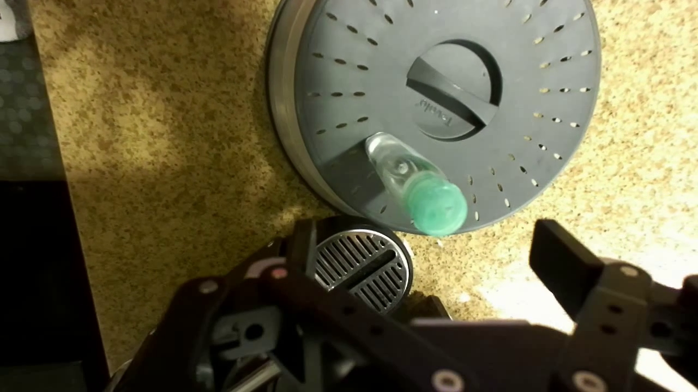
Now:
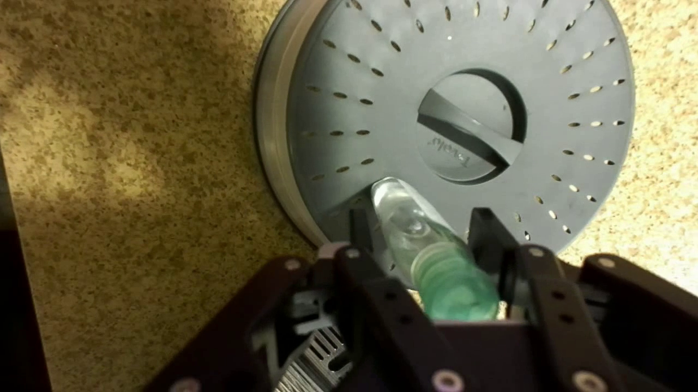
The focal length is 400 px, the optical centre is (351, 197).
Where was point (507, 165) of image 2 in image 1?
[484, 125]
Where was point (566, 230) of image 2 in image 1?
[535, 184]
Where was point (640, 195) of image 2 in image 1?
[615, 158]
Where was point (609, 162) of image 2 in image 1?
[577, 125]
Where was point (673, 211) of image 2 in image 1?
[645, 174]
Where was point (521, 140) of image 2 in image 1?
[497, 104]
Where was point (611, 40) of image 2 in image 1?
[581, 14]
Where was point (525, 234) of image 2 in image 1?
[498, 186]
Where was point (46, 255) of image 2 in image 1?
[89, 197]
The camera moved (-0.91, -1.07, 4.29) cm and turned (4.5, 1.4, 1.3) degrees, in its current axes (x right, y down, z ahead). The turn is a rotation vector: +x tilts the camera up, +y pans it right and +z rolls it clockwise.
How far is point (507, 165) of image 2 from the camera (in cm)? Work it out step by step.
Same point in image 1: (484, 125)
Lens distortion: small
Without the rotation = (484, 125) rotated by (-4.5, -1.4, -1.3) degrees = (471, 155)
Shift in x = 471 - 507 = -36 px
Pixels from centre = 471 - 351 = 120 px
Depth = (focal length × move right - pixels from centre × move ahead) / shift = (400 × (-0.91) - 120 × 4.29) / (-36) = (-364 - 514.8) / (-36) = -878.8 / (-36) = 24.4 cm
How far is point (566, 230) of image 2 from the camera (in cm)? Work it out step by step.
Same point in image 1: (535, 184)
Lens distortion: small
Without the rotation = (535, 184) rotated by (-4.5, -1.4, -1.3) degrees = (523, 211)
Shift in x = 523 - 566 = -43 px
Pixels from centre = 523 - 351 = 172 px
Depth = (focal length × move right - pixels from centre × move ahead) / shift = (400 × (-0.91) - 172 × 4.29) / (-43) = (-364 - 737.88) / (-43) = -1101.88 / (-43) = 25.6 cm
